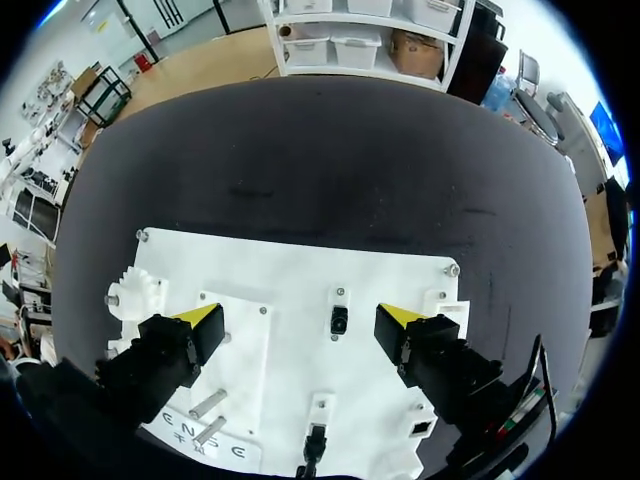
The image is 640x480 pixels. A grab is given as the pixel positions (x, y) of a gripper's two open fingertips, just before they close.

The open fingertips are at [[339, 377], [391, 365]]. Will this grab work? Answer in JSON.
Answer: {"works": false, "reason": "misses"}

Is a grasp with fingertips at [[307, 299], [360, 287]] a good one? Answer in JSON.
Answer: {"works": false, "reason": "slips"}

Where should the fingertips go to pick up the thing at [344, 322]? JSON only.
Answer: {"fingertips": [[314, 317], [362, 318]]}

